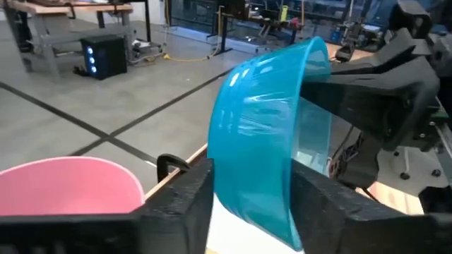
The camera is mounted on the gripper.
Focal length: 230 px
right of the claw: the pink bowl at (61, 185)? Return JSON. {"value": false}
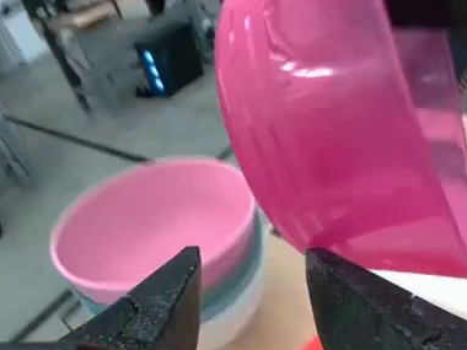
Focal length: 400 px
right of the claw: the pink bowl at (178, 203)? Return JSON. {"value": false}
